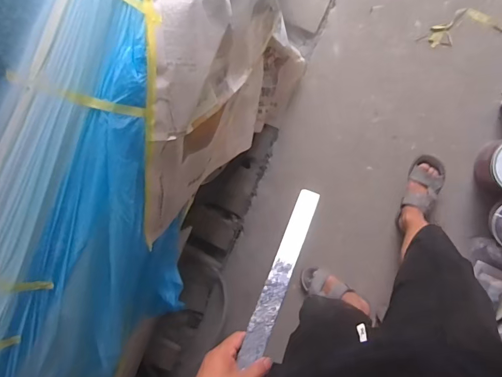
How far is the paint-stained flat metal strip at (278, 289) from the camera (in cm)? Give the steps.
Opposite edges: (310, 191), (244, 368)
Real span ≈ 28.8 cm
Apparent span = sqrt((310 - 244)^2 + (368 - 191)^2) = 189 px
Focal length ≈ 370 px
Depth = focal length * real span / apparent span = 370 * 28.8 / 189 = 56.4 cm
